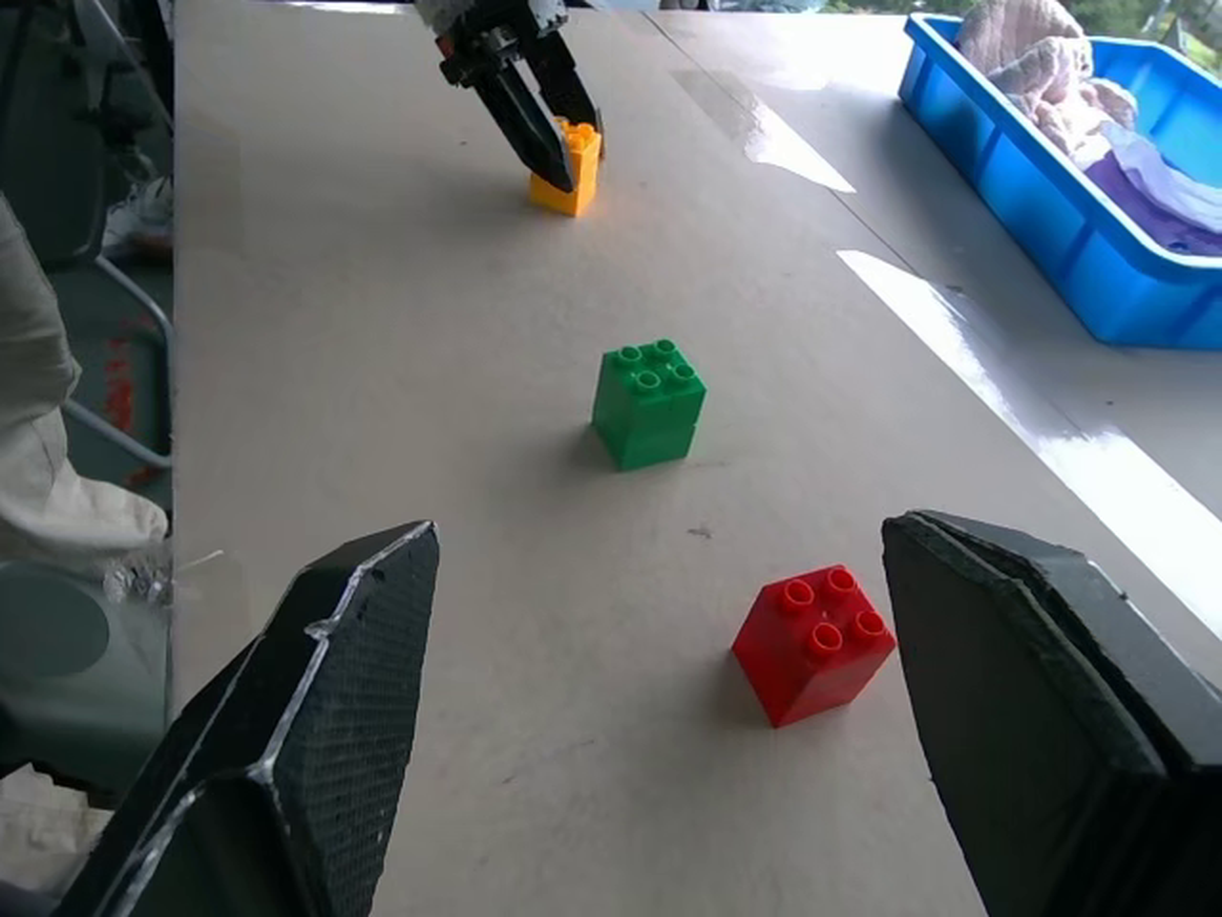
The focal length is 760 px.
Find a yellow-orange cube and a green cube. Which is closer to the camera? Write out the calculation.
Yellow-orange cube: pixel (583, 188), depth ~ 40.9 cm
Green cube: pixel (650, 402), depth ~ 27.4 cm
Depths: 27.4 < 40.9
Closer: green cube
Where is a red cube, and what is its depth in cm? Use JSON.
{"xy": [816, 644], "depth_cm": 20.4}
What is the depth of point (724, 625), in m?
0.26
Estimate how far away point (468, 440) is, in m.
0.30
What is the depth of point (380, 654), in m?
0.08
